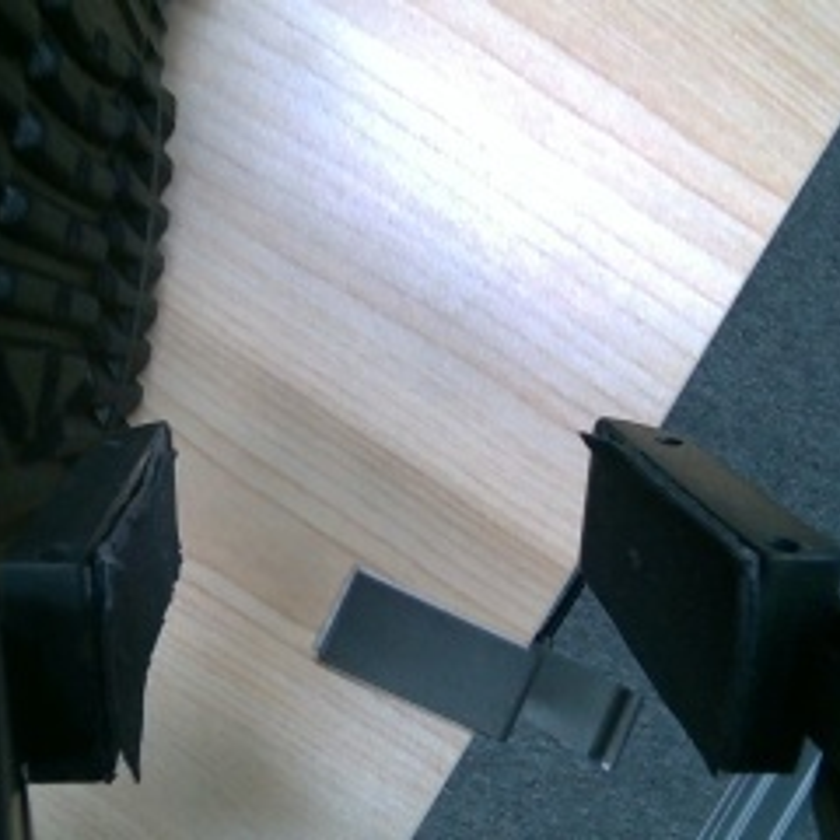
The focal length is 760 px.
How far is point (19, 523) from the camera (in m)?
0.114
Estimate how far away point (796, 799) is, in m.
0.790
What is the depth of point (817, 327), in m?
0.825
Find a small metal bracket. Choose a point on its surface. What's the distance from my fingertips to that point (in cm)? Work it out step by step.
Where the fingertips would meet: at (381, 464), depth ≈ 11.2 cm
Small metal bracket: at (481, 677), depth ≈ 16.1 cm
Ahead = object depth - fingertip depth = 16.1 - 11.2 = 4.9 cm
Right of the fingertips ≈ 2.5 cm
Down from the fingertips ≈ 4.8 cm
Total distance = √(ahead² + right² + down²) = √(4.9² + 2.5² + 4.8²) = 7.3 cm
